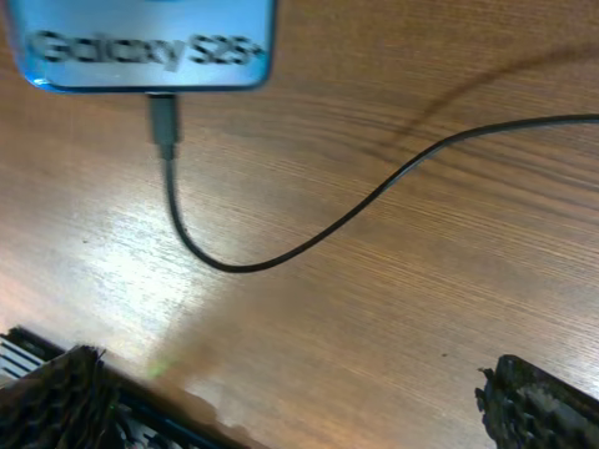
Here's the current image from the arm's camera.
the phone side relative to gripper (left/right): left
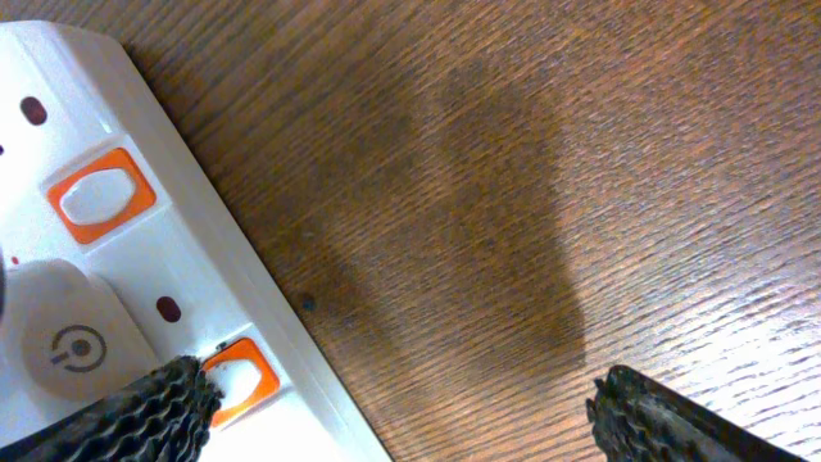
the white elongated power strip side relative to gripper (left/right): left
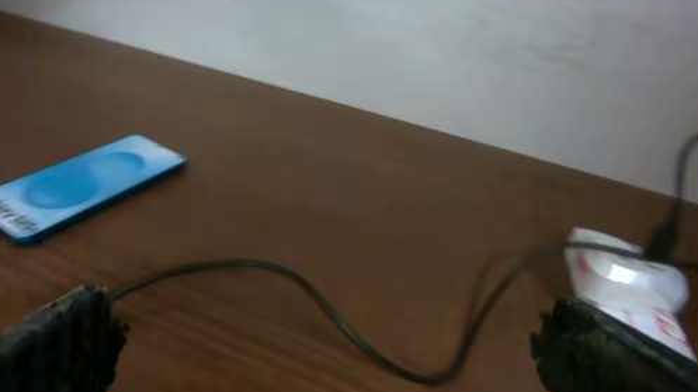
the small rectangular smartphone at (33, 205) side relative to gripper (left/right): left
